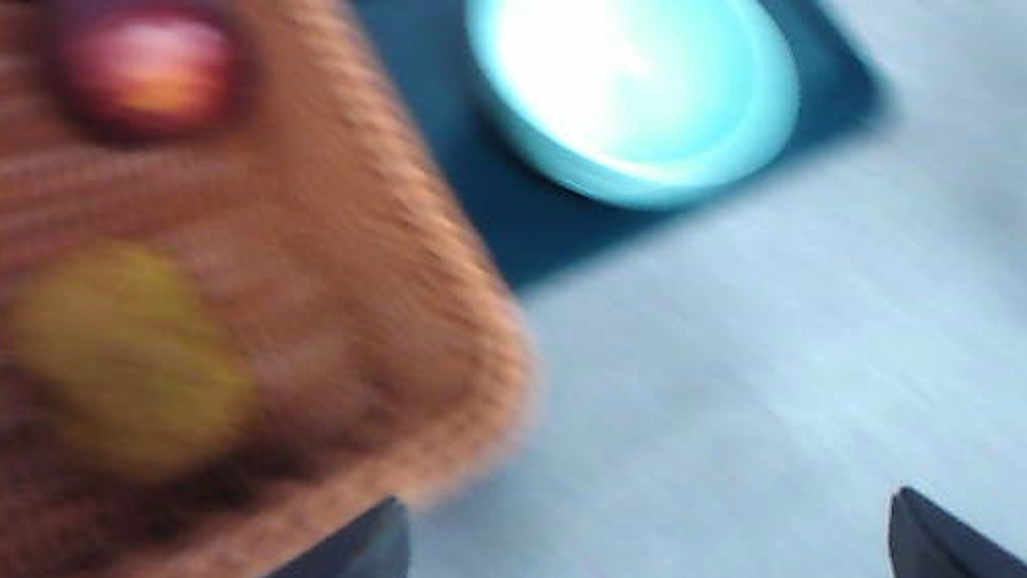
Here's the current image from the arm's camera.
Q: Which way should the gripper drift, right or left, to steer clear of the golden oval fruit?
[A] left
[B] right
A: B
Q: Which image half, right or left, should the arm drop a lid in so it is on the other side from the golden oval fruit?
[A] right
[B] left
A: A
